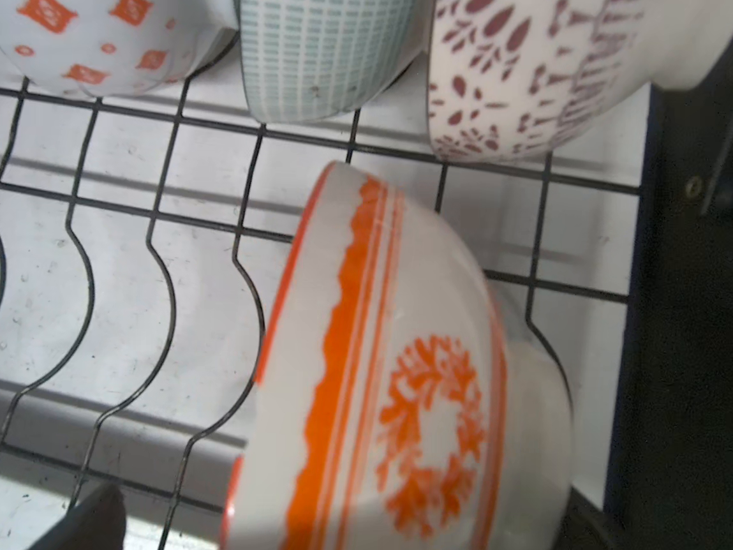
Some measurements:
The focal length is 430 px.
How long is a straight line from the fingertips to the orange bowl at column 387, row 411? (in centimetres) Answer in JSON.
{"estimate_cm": 4.3}
